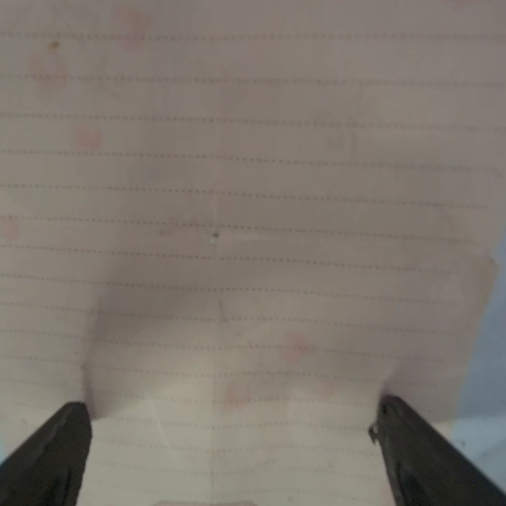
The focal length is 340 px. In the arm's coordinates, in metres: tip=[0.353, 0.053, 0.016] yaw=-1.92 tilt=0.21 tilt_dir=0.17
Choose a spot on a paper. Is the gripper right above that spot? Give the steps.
Paper: at (233, 123)
Going straight down, the gripper lands at: (233, 401)
Gap right in the picture ≈ -0.001 m
Gap up in the picture ≈ 0.075 m
Picture right, in the arm's axes = (cos(yaw), sin(yaw)) = (cos(-1.92), sin(-1.92)) = (-0.342, -0.940)
Picture up, in the arm's axes = (-sin(yaw), cos(yaw)) = (0.940, -0.342)
Move = gap right × picture right + gap up × picture up = -0.001 × (-0.342, -0.940) + 0.075 × (0.940, -0.342) = (0.071, -0.025) m
Target = tip + move = (0.353, 0.053) + (0.071, -0.025) = (0.424, 0.028) m
Length of the move = √(0.071² + (-0.025)²) = 0.075 m
Lined up (within 0.02 m)? 0.075 ≥ 0.02, so no
